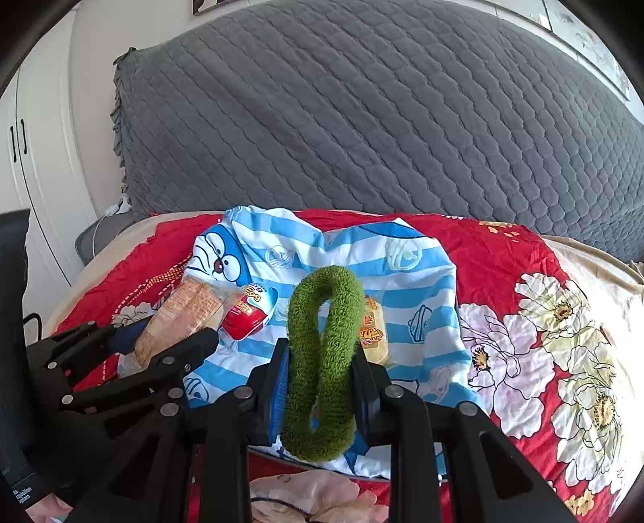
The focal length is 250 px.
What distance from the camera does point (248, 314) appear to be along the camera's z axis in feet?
0.757

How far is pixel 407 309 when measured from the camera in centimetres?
24.8

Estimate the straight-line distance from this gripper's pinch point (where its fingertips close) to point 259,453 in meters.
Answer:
0.091

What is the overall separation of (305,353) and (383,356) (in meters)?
0.107

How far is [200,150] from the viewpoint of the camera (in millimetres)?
486

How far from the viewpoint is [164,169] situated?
52.1cm

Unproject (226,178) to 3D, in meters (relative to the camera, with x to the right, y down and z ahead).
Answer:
(-0.220, -0.242, 0.518)

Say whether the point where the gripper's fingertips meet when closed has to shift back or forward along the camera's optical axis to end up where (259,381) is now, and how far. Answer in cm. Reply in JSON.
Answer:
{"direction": "back", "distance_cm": 4.5}

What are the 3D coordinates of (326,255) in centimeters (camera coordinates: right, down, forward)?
(0.7, -2.8, 27.1)

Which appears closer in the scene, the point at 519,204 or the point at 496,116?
the point at 496,116

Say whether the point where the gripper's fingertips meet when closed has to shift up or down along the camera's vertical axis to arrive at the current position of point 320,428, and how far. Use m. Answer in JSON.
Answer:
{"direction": "down", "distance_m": 0.023}

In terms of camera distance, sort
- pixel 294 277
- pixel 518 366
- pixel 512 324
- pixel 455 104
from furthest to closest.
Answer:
pixel 455 104 → pixel 294 277 → pixel 512 324 → pixel 518 366

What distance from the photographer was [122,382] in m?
0.079

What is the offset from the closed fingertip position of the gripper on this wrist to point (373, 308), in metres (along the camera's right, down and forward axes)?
(0.049, -0.011, 0.099)

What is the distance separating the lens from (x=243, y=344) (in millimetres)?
239

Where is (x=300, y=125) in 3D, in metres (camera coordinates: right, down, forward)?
(-0.039, -0.316, 0.430)

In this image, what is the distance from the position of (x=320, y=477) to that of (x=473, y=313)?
226 mm

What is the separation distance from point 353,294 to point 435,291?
0.491 feet

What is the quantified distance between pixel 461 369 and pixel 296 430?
0.391 ft

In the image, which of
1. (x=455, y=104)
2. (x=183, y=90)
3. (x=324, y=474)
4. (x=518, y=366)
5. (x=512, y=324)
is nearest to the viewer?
(x=324, y=474)

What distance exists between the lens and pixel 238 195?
537 mm

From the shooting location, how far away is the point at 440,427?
0.202ft

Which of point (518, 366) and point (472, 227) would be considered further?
point (472, 227)

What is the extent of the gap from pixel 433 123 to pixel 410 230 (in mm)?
324

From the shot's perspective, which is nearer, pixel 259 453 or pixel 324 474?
pixel 324 474

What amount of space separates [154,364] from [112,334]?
0.182ft

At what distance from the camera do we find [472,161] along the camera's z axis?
395 millimetres
